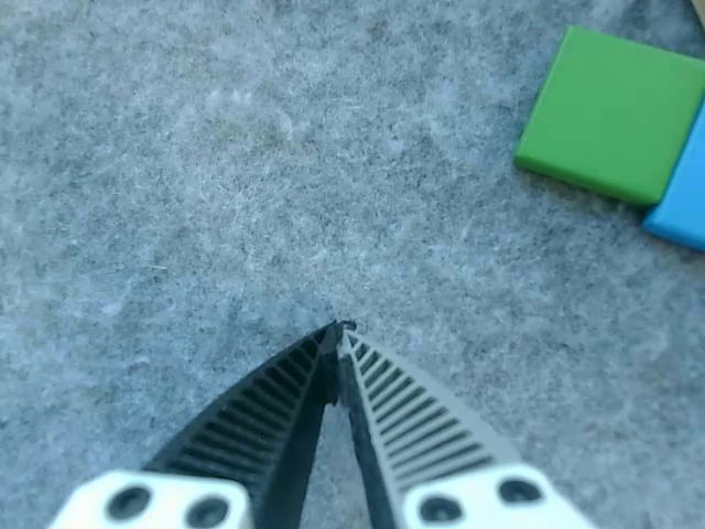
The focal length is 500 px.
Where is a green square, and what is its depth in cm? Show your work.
Location: (617, 116)
Edges: (541, 90), (686, 139)
Apparent span = √((686 − 541)² + (139 − 90)²) = 153 px
Actual span ≈ 3.5 cm
Depth = focal length × actual span / apparent span = 500 × 3.5 / 153 = 11.4 cm
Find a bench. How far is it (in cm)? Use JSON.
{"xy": [221, 165], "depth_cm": 14.2}
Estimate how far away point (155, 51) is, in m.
0.148
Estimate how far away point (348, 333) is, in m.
0.122
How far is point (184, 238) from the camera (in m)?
0.142
